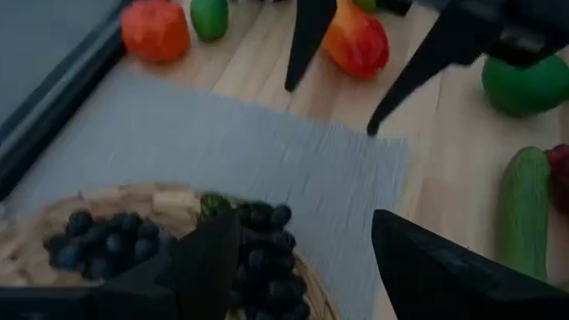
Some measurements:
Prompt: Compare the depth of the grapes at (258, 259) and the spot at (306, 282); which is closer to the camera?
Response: the grapes at (258, 259)

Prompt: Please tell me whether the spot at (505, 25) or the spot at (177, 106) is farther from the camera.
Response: the spot at (177, 106)

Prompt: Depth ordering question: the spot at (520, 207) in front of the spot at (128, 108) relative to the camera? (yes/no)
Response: yes

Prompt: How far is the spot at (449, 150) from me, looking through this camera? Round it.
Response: 14 in

